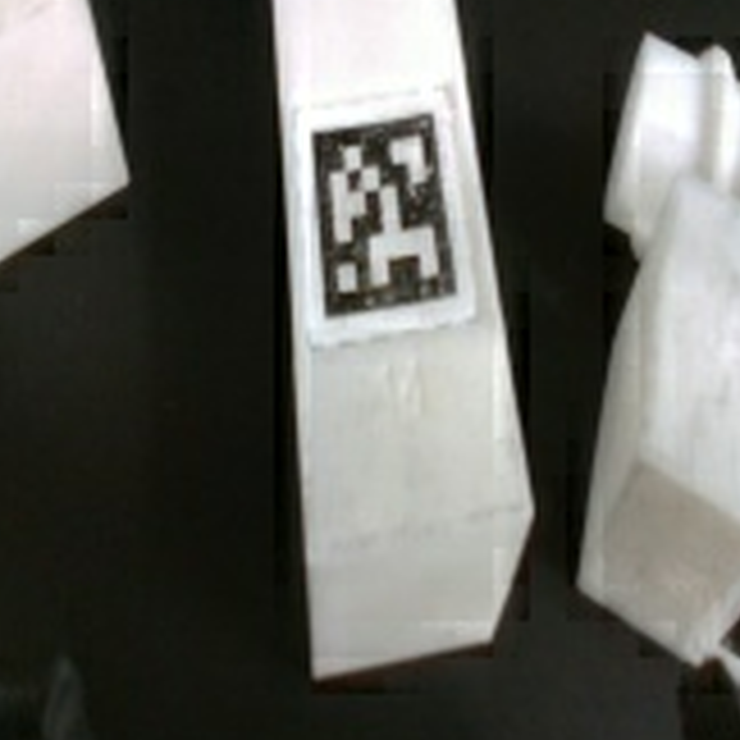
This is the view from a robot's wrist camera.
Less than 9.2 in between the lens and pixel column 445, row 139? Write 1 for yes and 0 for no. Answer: 1
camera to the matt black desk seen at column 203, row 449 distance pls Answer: about 12.8 cm
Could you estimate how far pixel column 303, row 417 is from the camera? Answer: about 9.6 cm
